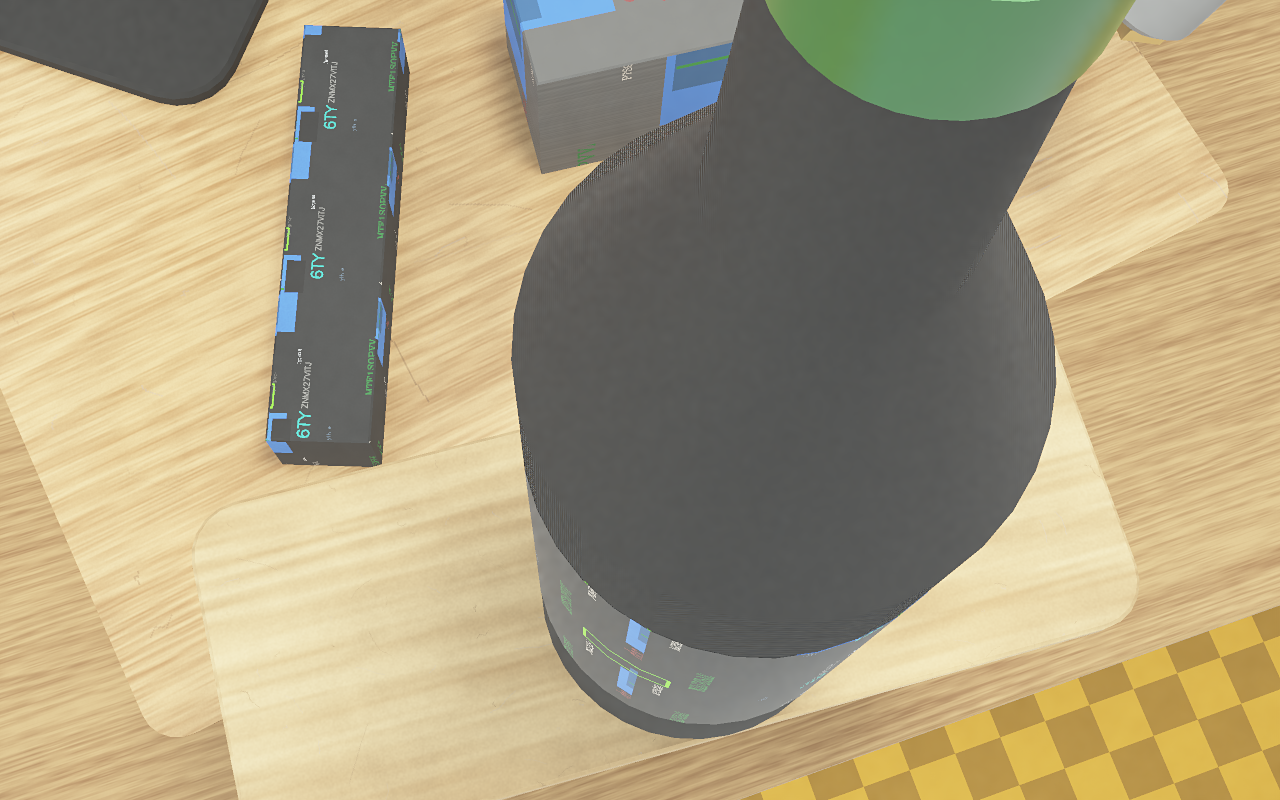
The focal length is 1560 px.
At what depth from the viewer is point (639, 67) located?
2.027 ft

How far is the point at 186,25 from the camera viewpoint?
2.269 ft

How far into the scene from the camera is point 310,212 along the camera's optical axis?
637 millimetres

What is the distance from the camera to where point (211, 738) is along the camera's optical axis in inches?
24.13

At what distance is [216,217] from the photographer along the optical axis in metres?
0.676

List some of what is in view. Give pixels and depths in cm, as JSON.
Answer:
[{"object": "box", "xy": [340, 249], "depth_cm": 63.2}]

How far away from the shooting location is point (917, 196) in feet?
0.437

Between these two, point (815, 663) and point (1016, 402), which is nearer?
point (1016, 402)

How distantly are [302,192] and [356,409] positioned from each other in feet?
0.315

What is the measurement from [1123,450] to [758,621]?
49.1cm

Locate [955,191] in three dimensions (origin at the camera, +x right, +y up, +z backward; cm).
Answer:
(2.7, 1.8, -13.3)

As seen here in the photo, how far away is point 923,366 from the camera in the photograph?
17.1 cm

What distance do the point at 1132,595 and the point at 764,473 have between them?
0.246 m

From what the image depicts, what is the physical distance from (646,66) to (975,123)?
510 mm

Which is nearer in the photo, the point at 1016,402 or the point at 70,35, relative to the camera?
the point at 1016,402

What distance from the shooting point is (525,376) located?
21.1 cm

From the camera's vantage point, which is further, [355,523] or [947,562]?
[355,523]

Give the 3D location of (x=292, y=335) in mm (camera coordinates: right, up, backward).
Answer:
(-138, 26, -621)
